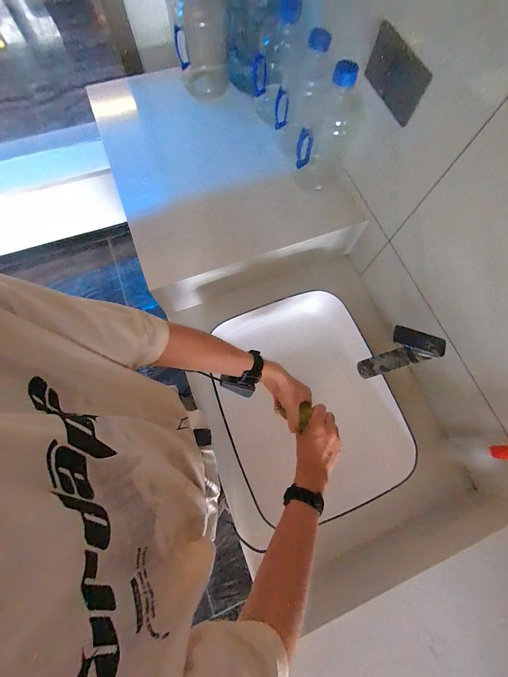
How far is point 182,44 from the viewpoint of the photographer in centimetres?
78.5

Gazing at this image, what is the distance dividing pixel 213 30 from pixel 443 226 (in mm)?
822

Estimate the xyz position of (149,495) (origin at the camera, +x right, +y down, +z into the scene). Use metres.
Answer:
(-0.123, 0.185, 0.315)

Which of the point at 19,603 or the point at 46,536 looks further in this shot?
the point at 46,536

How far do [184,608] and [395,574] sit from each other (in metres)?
0.472

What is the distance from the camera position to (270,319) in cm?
73.9

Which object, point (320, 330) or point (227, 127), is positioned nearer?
point (320, 330)

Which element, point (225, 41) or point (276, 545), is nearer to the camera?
point (276, 545)

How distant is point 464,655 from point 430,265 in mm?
836

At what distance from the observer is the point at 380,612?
63.0 cm

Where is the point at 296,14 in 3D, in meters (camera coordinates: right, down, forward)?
(0.103, -0.781, 0.647)

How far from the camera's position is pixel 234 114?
852mm

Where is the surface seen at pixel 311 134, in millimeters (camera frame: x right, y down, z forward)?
(147, -517, 681)

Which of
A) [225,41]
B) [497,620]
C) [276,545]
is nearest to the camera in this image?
[276,545]

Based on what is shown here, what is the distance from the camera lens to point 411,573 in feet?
1.728

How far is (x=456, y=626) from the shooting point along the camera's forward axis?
0.568 meters

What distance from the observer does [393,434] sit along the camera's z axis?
63.9cm

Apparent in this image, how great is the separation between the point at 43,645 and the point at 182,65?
1.219m

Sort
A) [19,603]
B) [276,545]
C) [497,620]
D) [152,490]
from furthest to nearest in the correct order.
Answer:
[497,620], [276,545], [152,490], [19,603]

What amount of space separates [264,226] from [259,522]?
814 mm

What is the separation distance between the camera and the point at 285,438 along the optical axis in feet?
2.274

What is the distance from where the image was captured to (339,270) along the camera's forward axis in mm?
865

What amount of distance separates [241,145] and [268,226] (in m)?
0.310
